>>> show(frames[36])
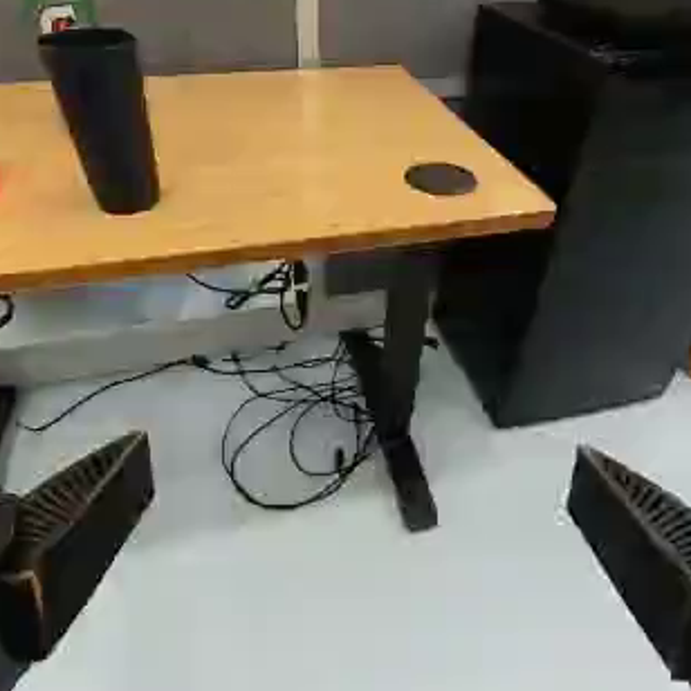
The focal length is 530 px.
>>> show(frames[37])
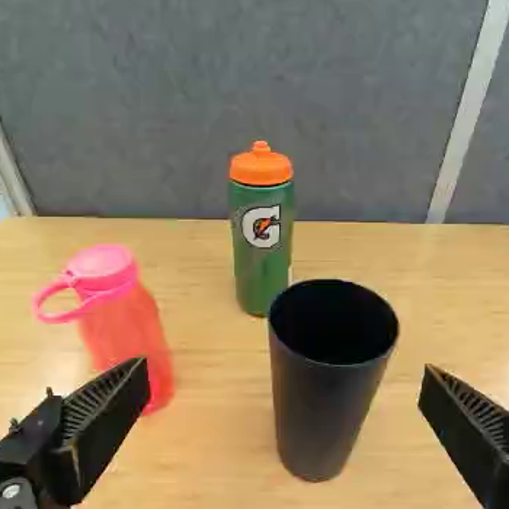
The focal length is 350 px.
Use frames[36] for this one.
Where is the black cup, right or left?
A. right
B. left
B

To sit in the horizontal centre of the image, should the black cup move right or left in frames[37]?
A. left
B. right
A

